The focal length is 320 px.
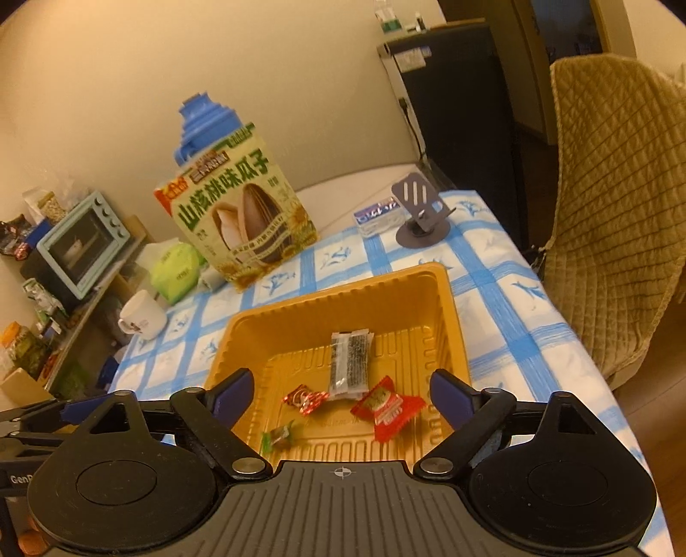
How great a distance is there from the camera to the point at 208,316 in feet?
1.864

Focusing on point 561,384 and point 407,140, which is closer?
point 561,384

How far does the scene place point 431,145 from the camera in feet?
2.635

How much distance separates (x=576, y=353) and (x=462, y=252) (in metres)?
0.212

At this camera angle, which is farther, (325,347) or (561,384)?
(325,347)

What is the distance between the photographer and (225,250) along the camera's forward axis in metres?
0.523

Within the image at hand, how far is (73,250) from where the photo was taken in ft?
3.119

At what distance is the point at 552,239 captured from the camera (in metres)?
0.759

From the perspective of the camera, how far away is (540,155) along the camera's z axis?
1948 mm

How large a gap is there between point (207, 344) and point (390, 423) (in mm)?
368

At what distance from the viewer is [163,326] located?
2.013ft

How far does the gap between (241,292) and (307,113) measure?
2.574 feet

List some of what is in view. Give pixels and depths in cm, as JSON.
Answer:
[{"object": "phone stand", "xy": [420, 219], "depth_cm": 43.8}, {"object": "tray", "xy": [240, 330], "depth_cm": 39.8}, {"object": "green candy", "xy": [279, 435], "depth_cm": 30.7}, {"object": "red packet", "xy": [386, 407], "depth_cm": 26.4}, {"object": "bar", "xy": [350, 364], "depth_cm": 33.2}, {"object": "foil candy", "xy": [305, 399], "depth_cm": 32.0}]

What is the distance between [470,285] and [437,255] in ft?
0.276

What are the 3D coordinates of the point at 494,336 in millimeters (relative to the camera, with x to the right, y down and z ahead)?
(159, 42, 309)

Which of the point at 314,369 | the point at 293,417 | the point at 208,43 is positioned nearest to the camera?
the point at 293,417

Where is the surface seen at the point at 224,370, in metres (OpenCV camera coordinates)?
(-0.140, 0.087, 0.354)

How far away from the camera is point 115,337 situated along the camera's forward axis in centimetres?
120.9
